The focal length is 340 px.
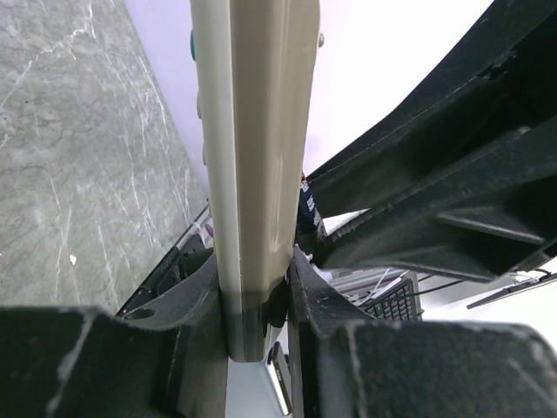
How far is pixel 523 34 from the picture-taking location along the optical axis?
99mm

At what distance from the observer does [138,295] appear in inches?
15.64

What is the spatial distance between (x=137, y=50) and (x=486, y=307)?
0.96m

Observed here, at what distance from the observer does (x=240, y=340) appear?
0.12 m

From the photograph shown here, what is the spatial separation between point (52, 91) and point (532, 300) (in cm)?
102.3

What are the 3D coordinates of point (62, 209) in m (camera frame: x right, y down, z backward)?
(-0.205, -0.002, -0.322)

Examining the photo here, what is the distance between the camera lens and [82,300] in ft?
1.02

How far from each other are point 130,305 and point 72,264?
0.284 ft

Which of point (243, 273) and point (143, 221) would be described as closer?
point (243, 273)

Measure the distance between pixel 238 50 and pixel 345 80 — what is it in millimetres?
679

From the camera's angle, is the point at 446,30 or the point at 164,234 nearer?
the point at 164,234

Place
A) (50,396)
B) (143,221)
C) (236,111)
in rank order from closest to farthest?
(50,396) < (236,111) < (143,221)

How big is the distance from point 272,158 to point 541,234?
3.84 inches

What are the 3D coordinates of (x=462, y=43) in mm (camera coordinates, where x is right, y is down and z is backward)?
(60, -54, -108)

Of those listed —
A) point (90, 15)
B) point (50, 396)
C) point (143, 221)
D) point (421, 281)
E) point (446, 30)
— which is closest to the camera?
point (50, 396)

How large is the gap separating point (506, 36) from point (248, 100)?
87 mm

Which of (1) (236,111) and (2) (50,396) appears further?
(1) (236,111)

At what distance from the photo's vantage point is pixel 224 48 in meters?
0.06

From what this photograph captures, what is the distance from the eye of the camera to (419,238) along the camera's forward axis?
106mm

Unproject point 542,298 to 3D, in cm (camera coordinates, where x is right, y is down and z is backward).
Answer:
(63.5, 20.8, -80.5)

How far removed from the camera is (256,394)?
0.67 meters

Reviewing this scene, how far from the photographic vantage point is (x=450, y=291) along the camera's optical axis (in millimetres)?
821

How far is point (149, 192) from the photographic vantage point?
500 mm
